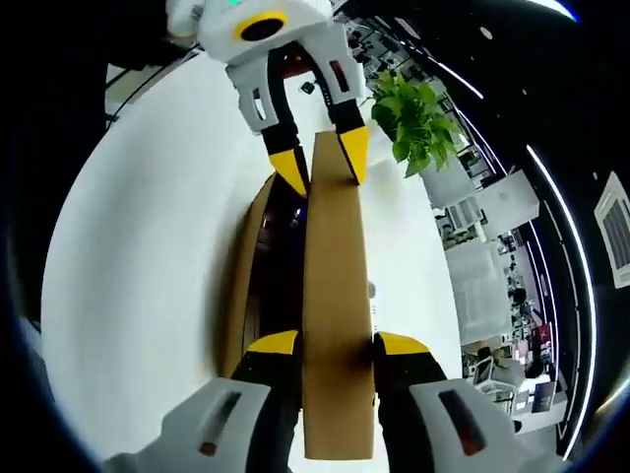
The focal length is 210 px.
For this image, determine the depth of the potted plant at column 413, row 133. Looks like 487 millimetres.
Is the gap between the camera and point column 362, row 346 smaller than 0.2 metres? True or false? True.
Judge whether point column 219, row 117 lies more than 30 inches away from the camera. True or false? False.
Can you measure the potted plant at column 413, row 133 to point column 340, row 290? Somewhere around 541 millimetres.
